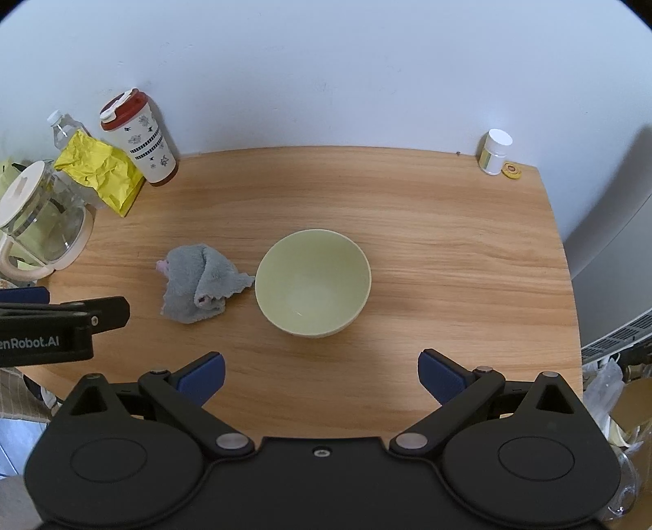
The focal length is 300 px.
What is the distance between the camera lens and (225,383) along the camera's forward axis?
1.070 feet

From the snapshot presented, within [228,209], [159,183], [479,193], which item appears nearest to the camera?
[479,193]

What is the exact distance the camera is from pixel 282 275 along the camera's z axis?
1.051 feet

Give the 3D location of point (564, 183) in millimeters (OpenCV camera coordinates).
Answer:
(453, -180, 407)

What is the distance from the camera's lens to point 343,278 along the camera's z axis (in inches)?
12.57

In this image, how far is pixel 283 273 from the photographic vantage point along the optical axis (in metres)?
0.32

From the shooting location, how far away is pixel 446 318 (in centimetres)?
32.3

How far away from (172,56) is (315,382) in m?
0.48

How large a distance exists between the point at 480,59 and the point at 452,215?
22.6 cm

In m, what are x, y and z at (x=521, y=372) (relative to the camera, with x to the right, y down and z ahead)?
(0.229, 0.103, 0.280)

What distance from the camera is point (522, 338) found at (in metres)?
0.30

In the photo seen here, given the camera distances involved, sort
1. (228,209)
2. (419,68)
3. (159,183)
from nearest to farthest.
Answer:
(419,68) < (228,209) < (159,183)

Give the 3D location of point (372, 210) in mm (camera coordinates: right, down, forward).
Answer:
(71, -95, 398)

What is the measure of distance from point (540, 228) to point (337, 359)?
337 mm

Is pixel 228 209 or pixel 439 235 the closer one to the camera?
pixel 439 235

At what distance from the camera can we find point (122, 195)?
0.46 meters

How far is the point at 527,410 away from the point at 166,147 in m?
0.58

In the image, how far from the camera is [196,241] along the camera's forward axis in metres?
0.42

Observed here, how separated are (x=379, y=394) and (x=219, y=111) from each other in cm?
46.6

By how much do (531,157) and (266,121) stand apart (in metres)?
0.44

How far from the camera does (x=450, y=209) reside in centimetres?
38.2

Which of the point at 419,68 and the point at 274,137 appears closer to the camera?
the point at 419,68

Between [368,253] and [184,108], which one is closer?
[368,253]
